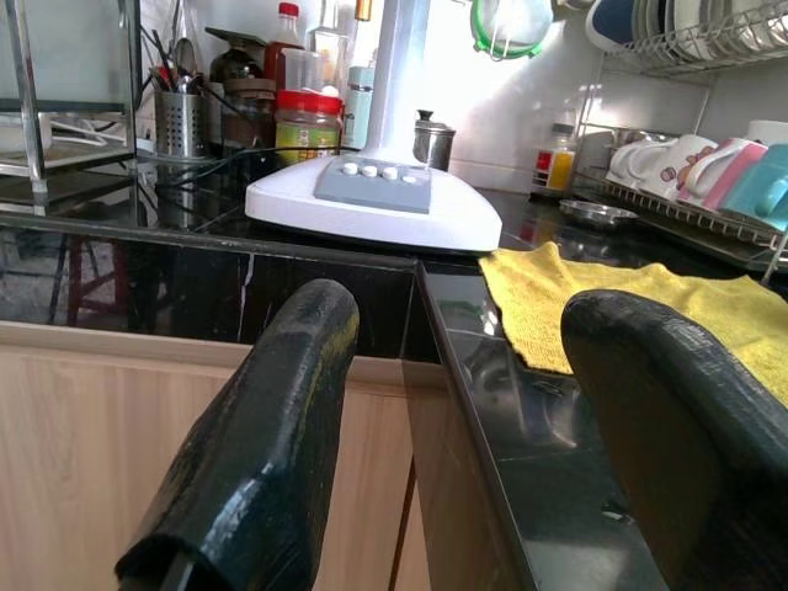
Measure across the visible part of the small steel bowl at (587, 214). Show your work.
Actual span ≈ 10.1 cm
Opposite edges: (560, 209), (630, 223)
Apparent span = √((630 - 560)² + (223 - 209)²) = 71 px
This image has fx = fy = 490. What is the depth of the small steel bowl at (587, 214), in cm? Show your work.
Distance from the camera = focal length · actual span / apparent span = 490 · 10.1 / 71 = 69.7 cm
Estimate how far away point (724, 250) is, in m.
0.518
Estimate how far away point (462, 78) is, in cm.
92.4
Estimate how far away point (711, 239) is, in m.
0.558
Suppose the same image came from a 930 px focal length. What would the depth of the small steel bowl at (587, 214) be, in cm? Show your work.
Distance from the camera = focal length · actual span / apparent span = 930 · 10.1 / 71 = 132.3 cm
